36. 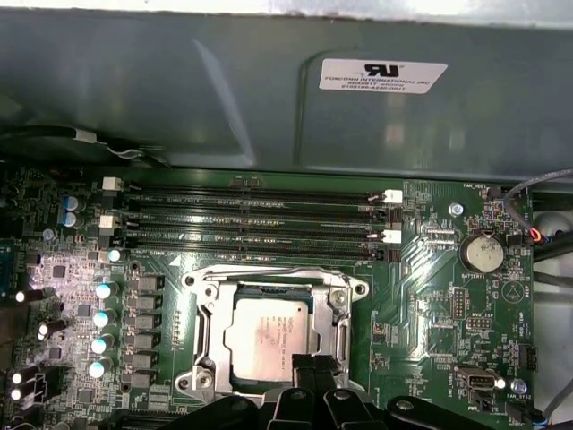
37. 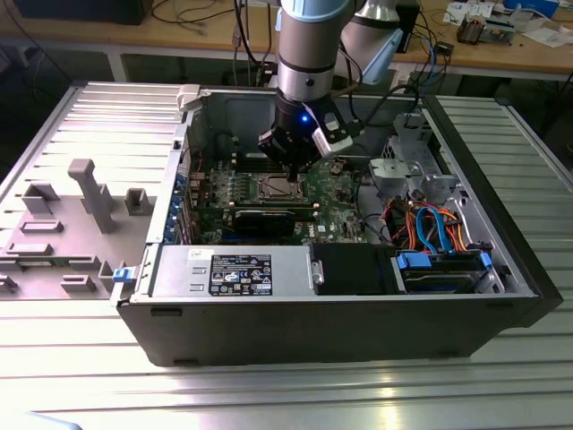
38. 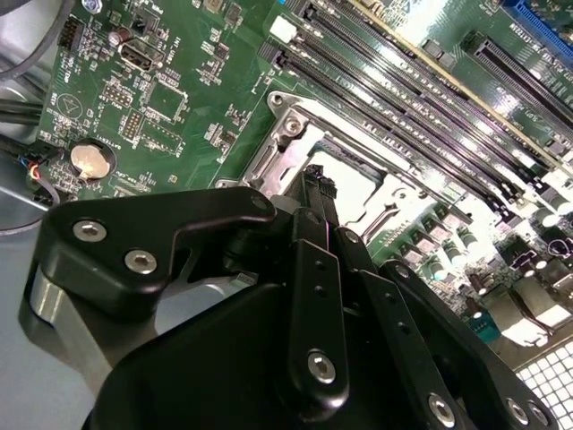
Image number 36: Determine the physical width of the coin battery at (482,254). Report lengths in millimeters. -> 23 millimetres
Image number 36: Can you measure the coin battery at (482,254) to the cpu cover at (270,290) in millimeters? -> 117 millimetres
